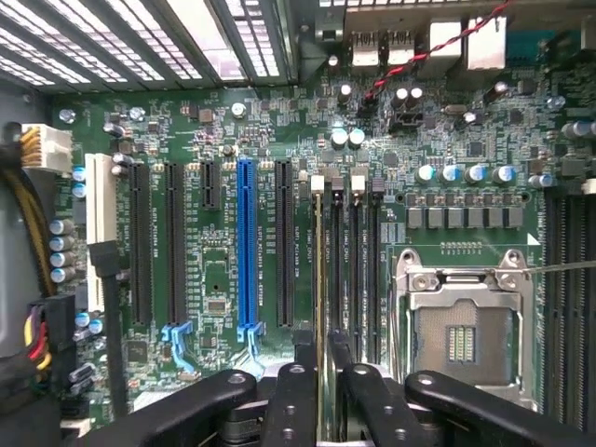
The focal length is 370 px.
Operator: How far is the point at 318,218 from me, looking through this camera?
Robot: 19.5 centimeters
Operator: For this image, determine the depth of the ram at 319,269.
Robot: 19.7 centimeters
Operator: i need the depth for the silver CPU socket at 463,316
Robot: 19.5 centimeters
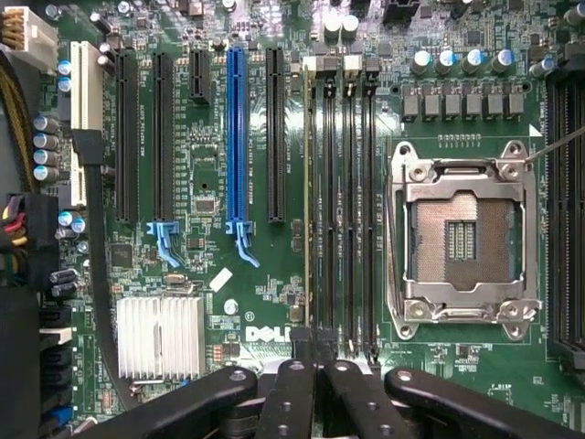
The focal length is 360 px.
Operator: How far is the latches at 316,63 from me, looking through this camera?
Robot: 17.3 centimeters
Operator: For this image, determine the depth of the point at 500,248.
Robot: 18.1 centimeters
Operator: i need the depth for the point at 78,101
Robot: 18.4 centimeters
